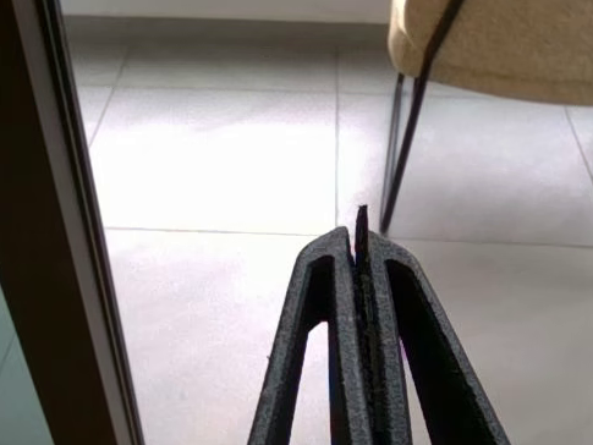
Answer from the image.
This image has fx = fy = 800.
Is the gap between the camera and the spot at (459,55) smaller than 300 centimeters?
Yes.

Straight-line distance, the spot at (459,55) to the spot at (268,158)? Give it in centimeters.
62.8 centimeters.

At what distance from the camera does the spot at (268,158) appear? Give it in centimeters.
197.8 centimeters.

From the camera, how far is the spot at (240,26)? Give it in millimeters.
2487 millimeters.

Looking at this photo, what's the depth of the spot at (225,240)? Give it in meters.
1.736 meters.

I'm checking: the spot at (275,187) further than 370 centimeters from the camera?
No.

